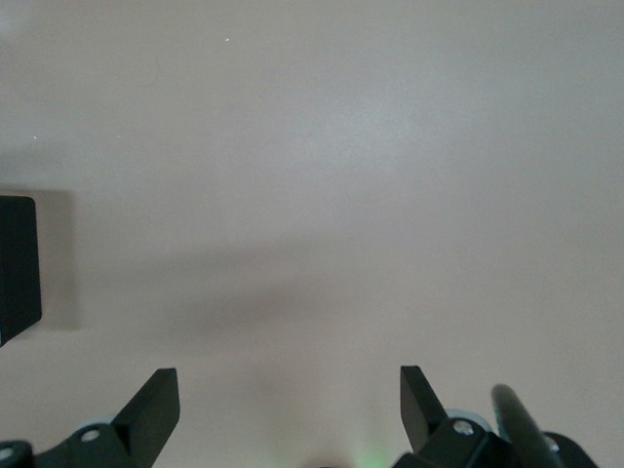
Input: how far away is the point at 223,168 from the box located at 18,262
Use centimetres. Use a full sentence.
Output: The point at 223,168 lies at a distance from the box located at 18,262 of about 36.9cm.
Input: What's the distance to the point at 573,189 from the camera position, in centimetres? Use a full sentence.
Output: The point at 573,189 has a depth from the camera of 64.3cm.
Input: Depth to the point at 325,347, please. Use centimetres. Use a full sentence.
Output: Judging by eye, the point at 325,347 is 68.7cm from the camera.
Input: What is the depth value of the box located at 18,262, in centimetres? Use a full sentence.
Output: From the viewpoint of this photo, the box located at 18,262 is 61.2cm away.
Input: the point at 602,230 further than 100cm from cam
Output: No
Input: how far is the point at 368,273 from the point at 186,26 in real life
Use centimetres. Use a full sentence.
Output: The distance from the point at 186,26 to the point at 368,273 is 51.1cm.
